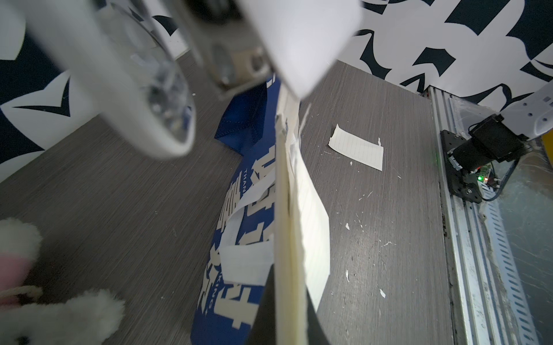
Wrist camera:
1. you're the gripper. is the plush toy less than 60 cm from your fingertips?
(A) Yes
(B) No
(A)
